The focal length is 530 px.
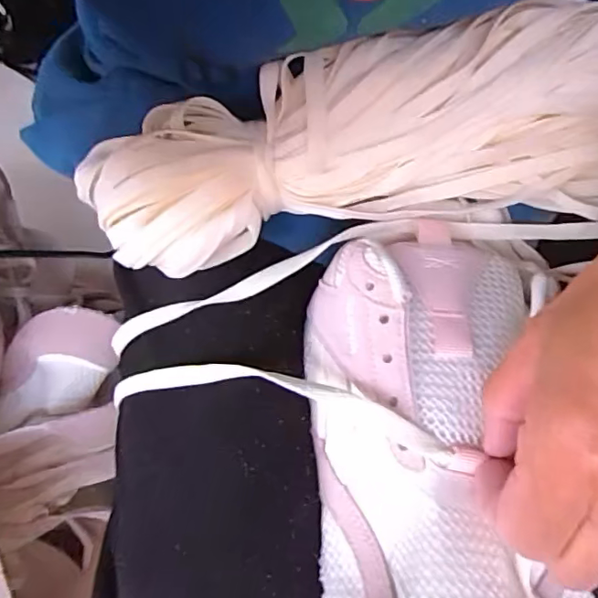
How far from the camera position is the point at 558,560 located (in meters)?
0.152

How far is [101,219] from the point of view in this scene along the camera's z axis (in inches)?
9.23

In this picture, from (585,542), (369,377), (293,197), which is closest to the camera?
(585,542)

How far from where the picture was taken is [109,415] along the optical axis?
0.398 meters

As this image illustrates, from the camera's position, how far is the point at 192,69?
24.4cm

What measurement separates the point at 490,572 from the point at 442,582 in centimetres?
1.7

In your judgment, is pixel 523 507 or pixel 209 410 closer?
pixel 523 507

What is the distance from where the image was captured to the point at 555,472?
0.450 ft

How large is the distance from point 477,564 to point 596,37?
0.731 ft

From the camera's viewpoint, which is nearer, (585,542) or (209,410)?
(585,542)

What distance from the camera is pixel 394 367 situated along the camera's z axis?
0.672 ft

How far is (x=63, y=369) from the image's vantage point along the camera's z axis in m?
0.422

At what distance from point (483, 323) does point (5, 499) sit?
1.251 feet

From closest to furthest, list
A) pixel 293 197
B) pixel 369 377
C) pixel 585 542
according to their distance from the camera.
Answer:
pixel 585 542, pixel 369 377, pixel 293 197

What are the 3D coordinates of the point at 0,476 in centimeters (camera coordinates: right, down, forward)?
(-21.2, 12.7, 41.1)

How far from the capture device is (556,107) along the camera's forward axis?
224mm

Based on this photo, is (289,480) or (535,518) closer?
(535,518)

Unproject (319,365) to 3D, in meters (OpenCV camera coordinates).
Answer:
(0.010, 0.029, 0.238)

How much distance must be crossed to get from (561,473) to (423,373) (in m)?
0.076

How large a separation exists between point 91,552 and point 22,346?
9.95 inches

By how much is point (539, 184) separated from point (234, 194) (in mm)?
146

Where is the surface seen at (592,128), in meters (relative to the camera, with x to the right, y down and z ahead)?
(0.137, -0.080, 0.232)

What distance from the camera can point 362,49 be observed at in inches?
9.01
